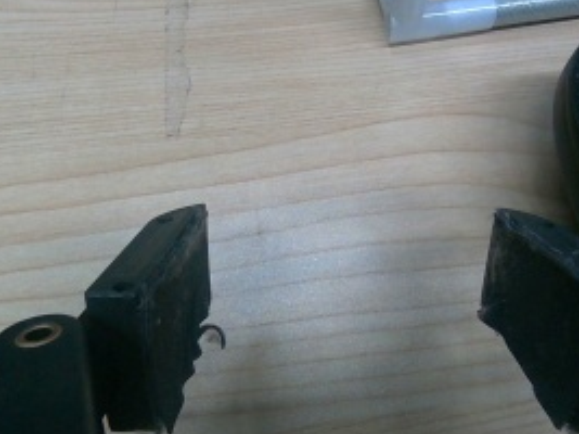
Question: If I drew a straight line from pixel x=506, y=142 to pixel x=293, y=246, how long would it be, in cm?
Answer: 7 cm.

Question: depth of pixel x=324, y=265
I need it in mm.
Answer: 129 mm.

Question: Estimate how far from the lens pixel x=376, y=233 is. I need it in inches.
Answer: 5 in.

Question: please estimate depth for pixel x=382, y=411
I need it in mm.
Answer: 110 mm.

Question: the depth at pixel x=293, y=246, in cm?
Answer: 13 cm.

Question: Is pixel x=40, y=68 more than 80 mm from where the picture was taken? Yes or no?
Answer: Yes.

